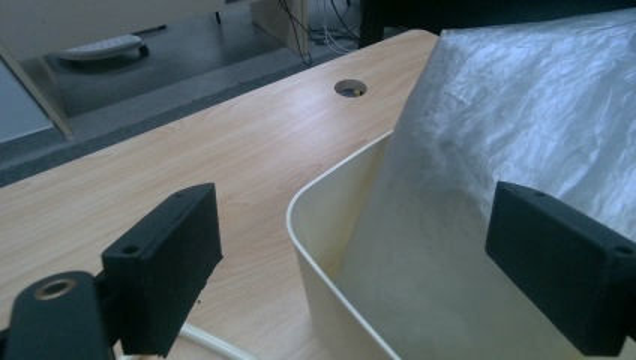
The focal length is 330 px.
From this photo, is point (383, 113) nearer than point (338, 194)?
No

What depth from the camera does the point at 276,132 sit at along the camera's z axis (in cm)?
42.7

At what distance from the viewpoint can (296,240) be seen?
0.153 meters

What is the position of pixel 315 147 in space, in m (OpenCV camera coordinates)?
(-0.005, -0.040, 0.408)

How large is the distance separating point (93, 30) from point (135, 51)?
61.6 centimetres

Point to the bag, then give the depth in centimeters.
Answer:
[525, 113], 14.6 centimeters

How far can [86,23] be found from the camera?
3.740 ft

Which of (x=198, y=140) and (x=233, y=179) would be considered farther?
(x=198, y=140)

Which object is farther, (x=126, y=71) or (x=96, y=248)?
(x=126, y=71)

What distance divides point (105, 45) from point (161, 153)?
5.322 feet

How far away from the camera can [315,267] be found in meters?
0.145

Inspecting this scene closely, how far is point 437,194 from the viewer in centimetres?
14.9

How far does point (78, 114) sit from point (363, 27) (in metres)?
1.311

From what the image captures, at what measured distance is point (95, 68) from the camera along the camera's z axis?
1.638 meters

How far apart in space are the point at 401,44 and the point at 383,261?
0.518 meters

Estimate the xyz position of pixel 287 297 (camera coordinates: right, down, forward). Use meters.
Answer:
(-0.028, 0.102, 0.281)

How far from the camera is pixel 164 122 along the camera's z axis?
53.47 inches

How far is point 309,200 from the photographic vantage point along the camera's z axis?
18.0 cm

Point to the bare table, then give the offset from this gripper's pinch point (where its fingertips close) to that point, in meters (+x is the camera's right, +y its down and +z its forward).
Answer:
[186, 158], offset (-0.170, -0.034, 0.281)
